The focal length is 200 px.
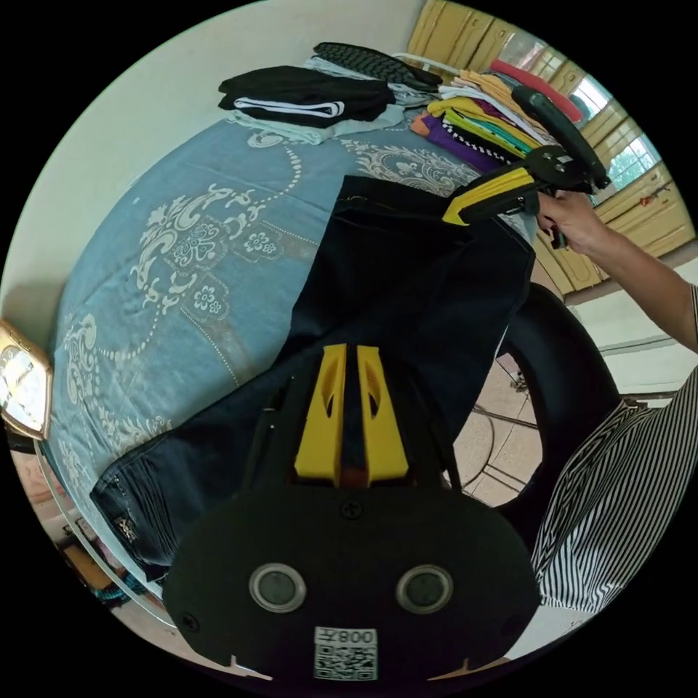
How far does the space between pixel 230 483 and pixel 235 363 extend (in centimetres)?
17.7

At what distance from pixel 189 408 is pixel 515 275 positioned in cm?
66.7

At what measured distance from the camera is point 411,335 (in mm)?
297

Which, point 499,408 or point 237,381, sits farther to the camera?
point 499,408

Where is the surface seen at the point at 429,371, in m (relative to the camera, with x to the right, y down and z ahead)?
(0.117, 0.026, 0.300)

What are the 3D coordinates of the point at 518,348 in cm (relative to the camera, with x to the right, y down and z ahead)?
(41.4, -1.5, 41.4)

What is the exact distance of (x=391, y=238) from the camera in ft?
1.06

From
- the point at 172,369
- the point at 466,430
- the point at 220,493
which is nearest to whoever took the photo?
the point at 220,493

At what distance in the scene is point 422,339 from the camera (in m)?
0.30

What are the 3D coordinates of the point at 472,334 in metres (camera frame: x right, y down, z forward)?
(0.205, -0.035, 0.314)

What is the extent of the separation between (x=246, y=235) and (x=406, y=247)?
29.0 centimetres

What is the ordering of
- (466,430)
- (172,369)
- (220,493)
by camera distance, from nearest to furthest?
(220,493), (172,369), (466,430)

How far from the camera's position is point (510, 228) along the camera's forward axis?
36.1cm

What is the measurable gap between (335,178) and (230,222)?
238 mm

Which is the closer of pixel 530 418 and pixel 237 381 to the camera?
pixel 237 381

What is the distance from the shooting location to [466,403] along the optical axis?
300mm

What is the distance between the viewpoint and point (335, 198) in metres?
0.34

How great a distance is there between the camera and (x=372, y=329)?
0.28 m

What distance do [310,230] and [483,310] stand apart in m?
0.34

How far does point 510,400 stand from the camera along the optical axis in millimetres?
1036

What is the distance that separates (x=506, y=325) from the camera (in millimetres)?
322

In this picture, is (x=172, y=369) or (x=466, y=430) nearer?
(x=172, y=369)

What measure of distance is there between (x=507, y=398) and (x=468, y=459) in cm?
44.4
